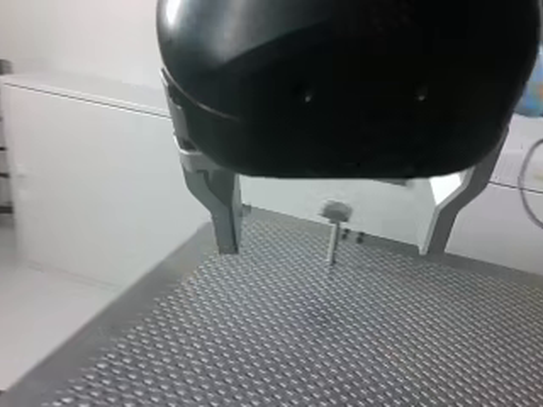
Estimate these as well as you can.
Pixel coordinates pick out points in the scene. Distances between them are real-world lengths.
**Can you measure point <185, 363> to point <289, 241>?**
around 37.7 cm

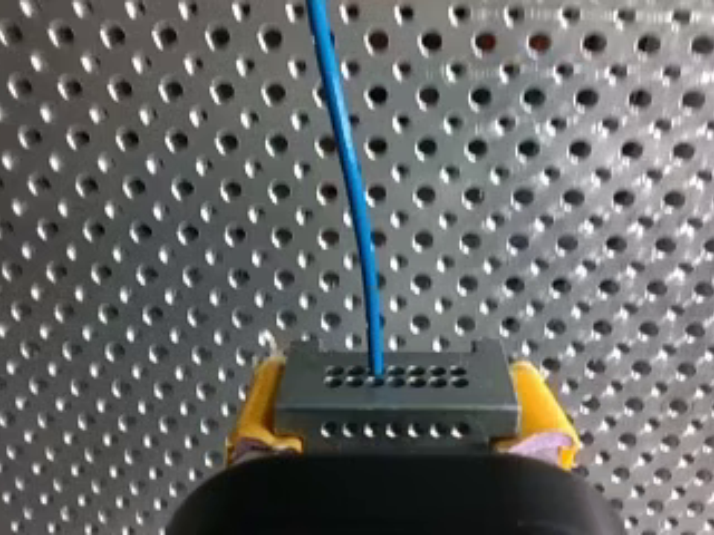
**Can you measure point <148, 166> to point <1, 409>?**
around 15.1 cm

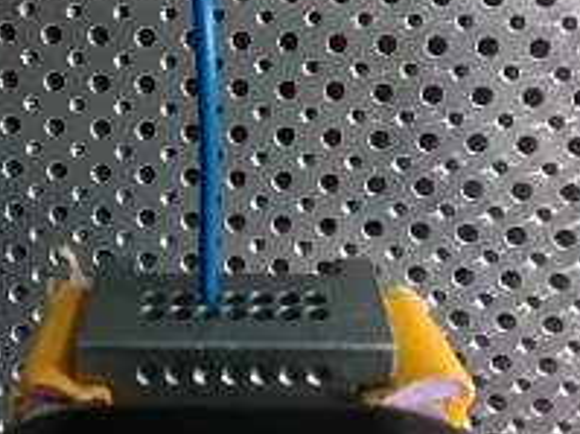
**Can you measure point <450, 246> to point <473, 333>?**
around 4.3 cm

